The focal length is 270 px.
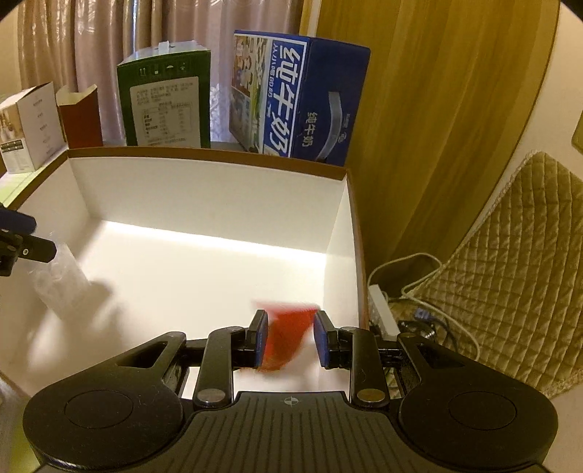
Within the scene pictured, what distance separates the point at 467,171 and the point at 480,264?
213 millimetres

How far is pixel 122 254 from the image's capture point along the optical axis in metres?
0.29

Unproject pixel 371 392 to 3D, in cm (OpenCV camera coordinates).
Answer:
(2.0, 3.4, 5.9)

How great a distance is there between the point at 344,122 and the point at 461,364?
0.32 meters

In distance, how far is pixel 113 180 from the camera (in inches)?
10.49

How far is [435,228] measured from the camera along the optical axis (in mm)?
646

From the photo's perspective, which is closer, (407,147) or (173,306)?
(173,306)

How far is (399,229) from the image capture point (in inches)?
25.51

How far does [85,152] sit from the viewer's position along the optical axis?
23.9cm

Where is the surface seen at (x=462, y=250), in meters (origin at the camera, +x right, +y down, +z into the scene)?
(0.407, -0.003, 0.555)

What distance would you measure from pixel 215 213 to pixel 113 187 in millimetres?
138

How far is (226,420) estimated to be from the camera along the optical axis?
0.160ft

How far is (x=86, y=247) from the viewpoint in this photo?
0.29m

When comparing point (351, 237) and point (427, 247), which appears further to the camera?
point (427, 247)

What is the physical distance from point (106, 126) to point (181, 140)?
1349 mm

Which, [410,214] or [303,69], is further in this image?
[410,214]

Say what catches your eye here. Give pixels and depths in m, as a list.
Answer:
- red snack packet (286, 336): 0.239 m

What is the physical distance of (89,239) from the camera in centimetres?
29.5
